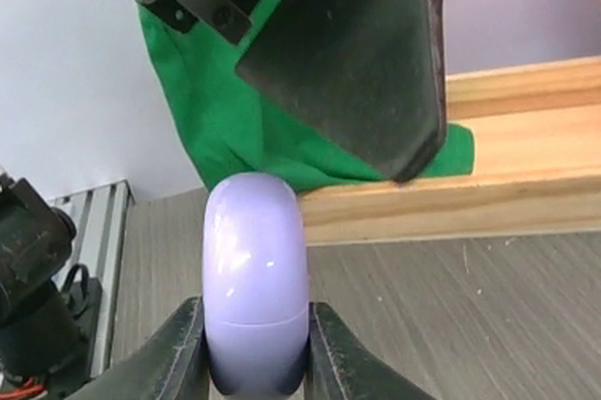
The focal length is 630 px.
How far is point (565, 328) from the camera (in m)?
0.414
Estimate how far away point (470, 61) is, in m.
0.746
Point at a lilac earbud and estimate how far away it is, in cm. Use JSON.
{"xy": [254, 247], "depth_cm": 11.5}
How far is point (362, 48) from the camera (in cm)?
13.5
